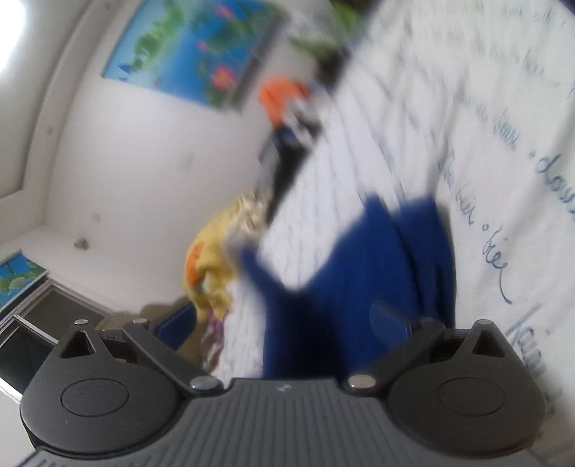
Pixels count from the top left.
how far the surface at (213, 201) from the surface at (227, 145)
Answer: 524 millimeters
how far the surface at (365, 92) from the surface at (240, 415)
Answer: 554 millimeters
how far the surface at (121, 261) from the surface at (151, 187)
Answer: 845 millimeters
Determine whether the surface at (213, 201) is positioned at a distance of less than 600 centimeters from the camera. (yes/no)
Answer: Yes
